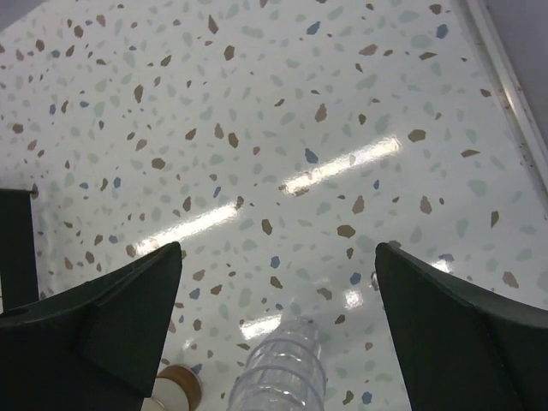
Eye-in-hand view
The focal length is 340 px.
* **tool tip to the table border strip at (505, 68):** 37.7 cm
